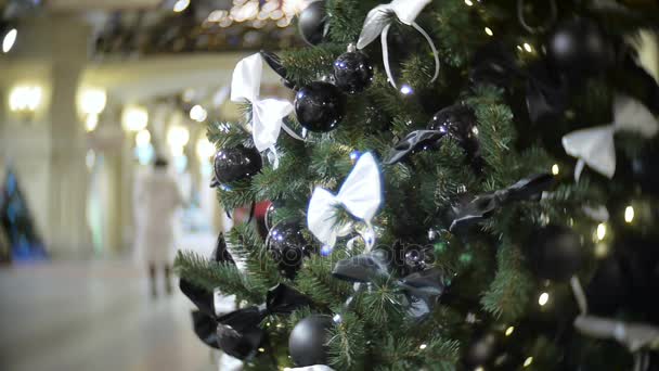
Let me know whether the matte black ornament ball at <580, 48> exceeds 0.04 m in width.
Yep
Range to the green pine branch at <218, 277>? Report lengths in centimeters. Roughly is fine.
It's about 138 cm away.
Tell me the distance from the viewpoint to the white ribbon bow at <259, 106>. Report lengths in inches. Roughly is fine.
Around 53 in.
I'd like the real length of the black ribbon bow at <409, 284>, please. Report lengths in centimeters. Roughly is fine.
Around 13 cm, longest side.
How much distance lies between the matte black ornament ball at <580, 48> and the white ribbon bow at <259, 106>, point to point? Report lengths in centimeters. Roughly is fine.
Looks like 44 cm.
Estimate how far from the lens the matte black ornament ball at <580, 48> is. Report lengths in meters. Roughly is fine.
The camera is 1.25 m from the matte black ornament ball at <580, 48>.
